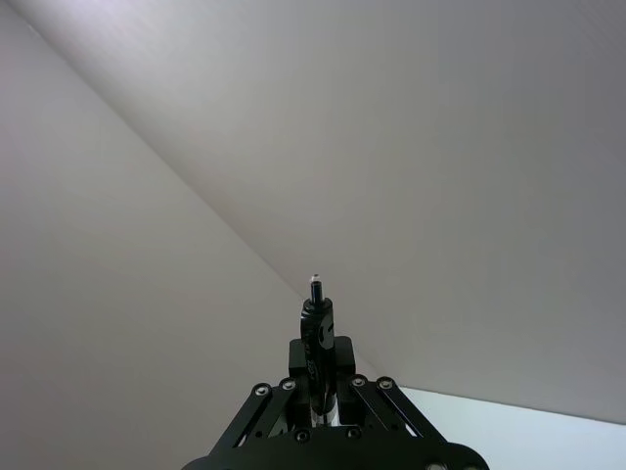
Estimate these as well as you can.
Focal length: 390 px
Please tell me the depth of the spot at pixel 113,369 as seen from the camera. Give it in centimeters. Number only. 67.3
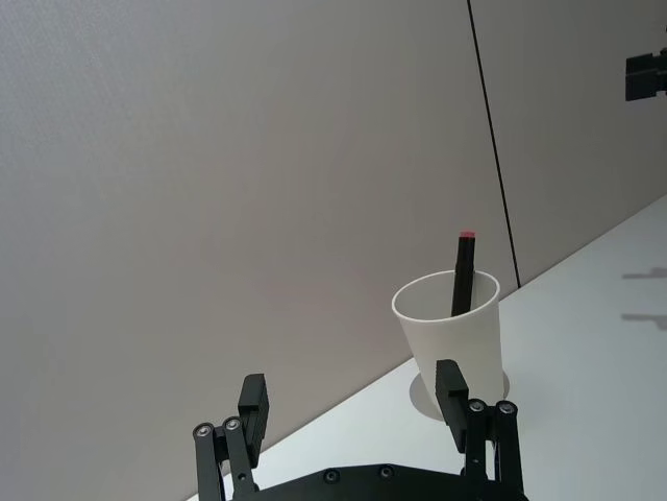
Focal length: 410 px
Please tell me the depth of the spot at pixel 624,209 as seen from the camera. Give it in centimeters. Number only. 61.5
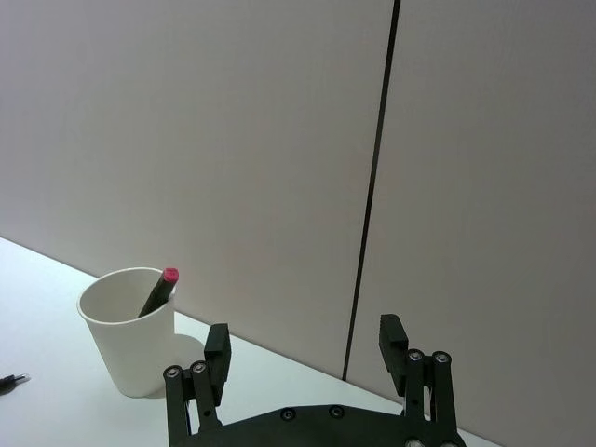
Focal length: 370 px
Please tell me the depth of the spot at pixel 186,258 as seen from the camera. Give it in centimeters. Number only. 44.9
